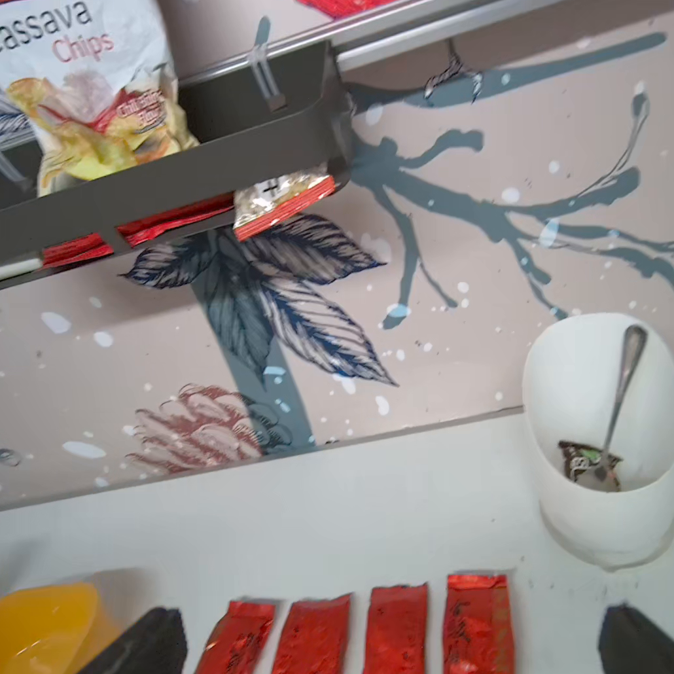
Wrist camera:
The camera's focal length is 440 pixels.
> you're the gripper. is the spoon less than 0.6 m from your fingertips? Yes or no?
yes
